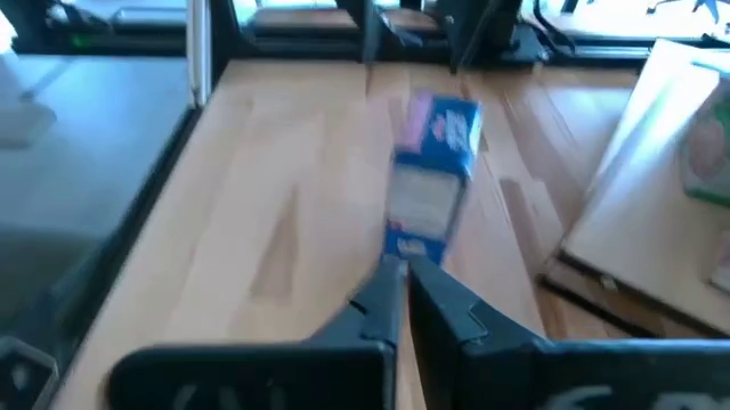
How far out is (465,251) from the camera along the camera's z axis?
0.999 feet

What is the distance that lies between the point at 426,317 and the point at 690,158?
34.6 cm

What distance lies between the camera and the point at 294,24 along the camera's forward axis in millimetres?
543

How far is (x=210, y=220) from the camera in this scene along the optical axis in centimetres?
32.1

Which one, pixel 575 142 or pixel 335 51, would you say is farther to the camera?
pixel 335 51

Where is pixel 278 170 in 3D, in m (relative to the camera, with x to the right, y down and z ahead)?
(-0.091, -0.035, 0.365)

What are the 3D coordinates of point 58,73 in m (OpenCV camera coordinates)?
(-0.411, -0.174, 0.481)

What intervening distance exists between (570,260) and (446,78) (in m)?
0.32

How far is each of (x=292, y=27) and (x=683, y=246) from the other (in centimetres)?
51.6

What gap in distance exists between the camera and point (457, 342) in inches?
2.38

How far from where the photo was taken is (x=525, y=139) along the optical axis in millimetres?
403

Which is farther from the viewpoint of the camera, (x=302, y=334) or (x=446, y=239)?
(x=302, y=334)

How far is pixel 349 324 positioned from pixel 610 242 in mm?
257

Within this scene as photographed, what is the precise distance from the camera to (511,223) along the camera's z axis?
325mm

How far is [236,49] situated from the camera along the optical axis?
0.49 m

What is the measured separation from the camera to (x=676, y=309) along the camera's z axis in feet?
0.73

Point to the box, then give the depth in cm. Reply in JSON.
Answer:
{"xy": [434, 171], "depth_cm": 19.6}

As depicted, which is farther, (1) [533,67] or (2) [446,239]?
(1) [533,67]
